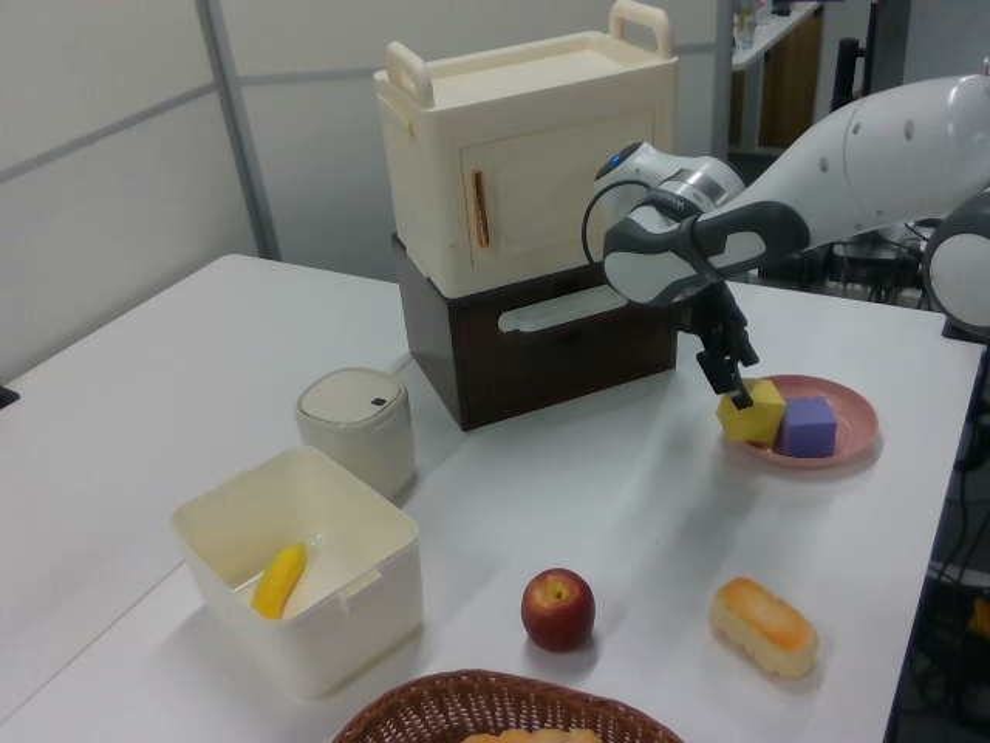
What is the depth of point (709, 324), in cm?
112.3
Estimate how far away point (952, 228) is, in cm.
65.2
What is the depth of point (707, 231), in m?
0.868
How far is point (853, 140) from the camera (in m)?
0.753
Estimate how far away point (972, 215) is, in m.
0.639
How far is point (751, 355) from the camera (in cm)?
122.8
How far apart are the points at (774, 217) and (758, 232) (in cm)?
2.2
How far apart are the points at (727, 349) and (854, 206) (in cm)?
38.6
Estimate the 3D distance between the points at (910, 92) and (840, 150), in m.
0.066
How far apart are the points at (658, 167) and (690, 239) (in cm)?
16.2
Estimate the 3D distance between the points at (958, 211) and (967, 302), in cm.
6.4
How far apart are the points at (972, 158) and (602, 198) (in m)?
0.446
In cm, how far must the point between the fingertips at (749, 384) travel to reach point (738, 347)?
5.4
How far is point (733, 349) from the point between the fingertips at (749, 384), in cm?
8.1
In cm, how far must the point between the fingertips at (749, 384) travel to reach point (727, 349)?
8.3
